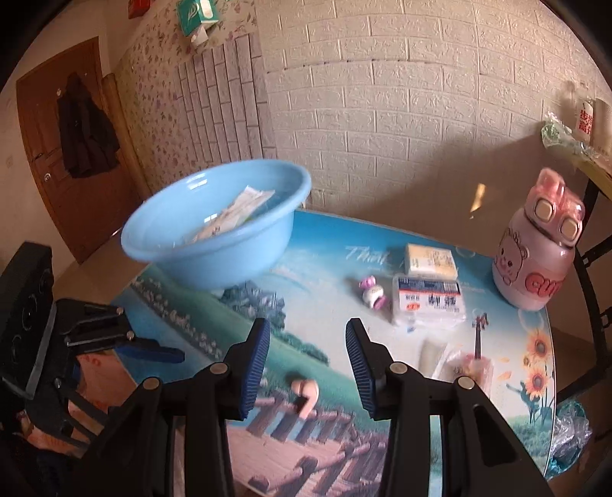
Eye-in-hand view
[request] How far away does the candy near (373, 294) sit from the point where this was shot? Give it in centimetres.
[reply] 22.6 cm
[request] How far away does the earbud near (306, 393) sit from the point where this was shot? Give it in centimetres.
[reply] 16.2 cm
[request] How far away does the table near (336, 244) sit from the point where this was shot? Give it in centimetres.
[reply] 31.9 cm
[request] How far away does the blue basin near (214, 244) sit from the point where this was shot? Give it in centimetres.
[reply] 18.1 cm
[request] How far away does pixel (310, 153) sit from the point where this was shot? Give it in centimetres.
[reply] 76.7 cm
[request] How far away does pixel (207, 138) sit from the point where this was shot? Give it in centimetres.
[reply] 98.4 cm
